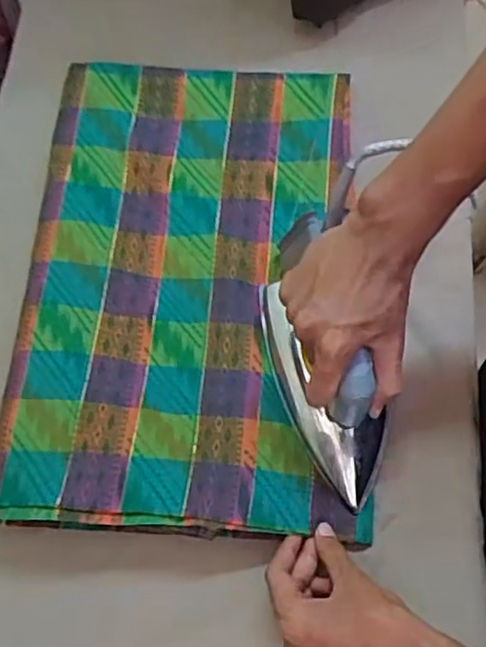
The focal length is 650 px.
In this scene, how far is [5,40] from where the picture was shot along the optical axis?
828mm

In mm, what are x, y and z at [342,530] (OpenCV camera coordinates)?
(76, 161, 484)

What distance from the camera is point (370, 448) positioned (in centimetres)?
49.1

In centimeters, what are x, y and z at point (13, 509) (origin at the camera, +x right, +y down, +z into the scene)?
(-16.8, 13.8, 47.8)

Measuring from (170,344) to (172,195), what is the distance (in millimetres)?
147

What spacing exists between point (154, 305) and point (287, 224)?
14.1 centimetres

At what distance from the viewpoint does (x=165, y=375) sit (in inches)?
21.07

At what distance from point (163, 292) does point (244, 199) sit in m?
0.120

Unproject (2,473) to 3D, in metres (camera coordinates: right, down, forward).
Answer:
(-0.182, 0.115, 0.496)

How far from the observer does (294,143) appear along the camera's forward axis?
2.075 ft

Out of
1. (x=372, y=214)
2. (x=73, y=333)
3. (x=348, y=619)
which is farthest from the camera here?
(x=73, y=333)

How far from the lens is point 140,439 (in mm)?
499

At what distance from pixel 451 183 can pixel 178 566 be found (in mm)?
341

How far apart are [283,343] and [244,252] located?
0.297 feet

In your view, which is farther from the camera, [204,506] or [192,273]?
[192,273]

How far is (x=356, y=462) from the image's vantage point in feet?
1.602

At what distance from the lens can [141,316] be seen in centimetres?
56.4

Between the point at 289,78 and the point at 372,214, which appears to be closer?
the point at 372,214

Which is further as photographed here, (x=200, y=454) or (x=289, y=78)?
(x=289, y=78)

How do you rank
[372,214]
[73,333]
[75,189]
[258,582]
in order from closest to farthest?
[372,214], [258,582], [73,333], [75,189]

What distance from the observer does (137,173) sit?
2.041 feet

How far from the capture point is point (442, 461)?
50.5 cm

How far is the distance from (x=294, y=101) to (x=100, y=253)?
0.770 feet
